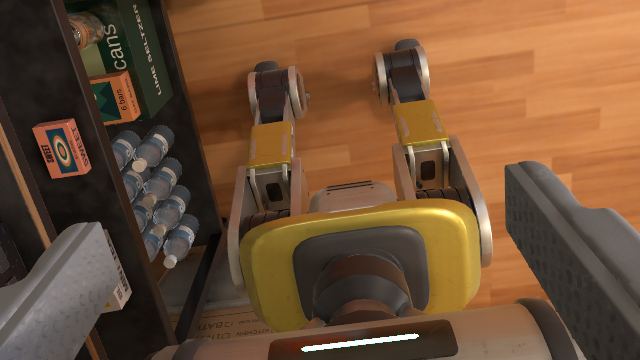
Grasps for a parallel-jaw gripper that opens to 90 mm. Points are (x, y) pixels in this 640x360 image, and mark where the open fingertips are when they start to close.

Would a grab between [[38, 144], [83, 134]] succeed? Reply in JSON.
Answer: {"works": true}

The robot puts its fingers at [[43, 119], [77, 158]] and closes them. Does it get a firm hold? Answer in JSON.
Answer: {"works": false, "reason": "finger_hits_object"}

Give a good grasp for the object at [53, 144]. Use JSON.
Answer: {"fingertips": [[39, 154], [90, 146]]}

